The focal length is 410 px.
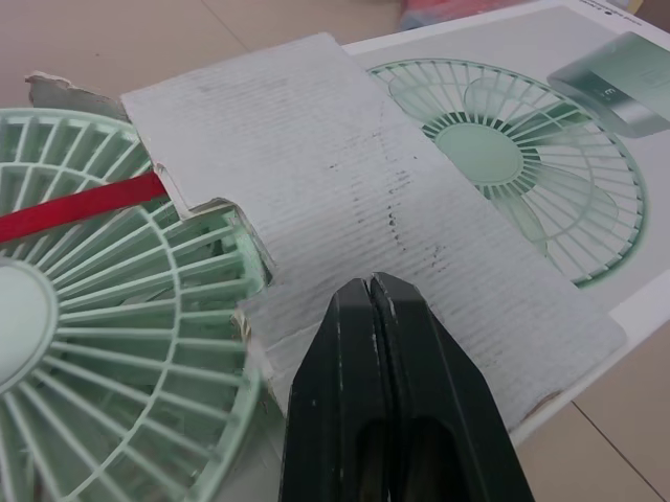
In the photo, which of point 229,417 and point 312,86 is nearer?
point 229,417

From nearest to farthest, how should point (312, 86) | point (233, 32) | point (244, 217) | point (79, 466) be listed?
point (79, 466)
point (244, 217)
point (312, 86)
point (233, 32)

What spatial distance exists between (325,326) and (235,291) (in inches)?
1.45

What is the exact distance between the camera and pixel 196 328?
0.102 m

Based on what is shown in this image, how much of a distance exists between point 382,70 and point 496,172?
63 mm

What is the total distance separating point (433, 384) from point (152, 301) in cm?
7.3

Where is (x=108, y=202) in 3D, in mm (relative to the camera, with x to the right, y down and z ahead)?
(-64, -16, 115)

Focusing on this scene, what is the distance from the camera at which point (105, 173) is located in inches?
4.98

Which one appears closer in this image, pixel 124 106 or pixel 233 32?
pixel 124 106

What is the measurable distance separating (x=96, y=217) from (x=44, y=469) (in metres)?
0.063

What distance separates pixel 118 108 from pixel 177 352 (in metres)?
0.094

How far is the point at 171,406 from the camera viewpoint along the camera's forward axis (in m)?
0.091

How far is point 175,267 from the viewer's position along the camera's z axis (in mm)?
108

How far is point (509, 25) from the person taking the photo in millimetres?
193

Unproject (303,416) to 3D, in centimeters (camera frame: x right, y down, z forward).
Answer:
(-0.5, 2.3, 6.1)

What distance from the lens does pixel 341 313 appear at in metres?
0.078

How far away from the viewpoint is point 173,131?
128 mm

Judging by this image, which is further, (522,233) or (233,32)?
(233,32)

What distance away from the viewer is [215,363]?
3.87 inches

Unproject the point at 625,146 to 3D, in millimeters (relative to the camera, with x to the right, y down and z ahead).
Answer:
(104, -41, 149)

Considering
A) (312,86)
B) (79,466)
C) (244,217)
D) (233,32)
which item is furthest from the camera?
(233,32)

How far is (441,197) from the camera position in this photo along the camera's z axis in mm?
125
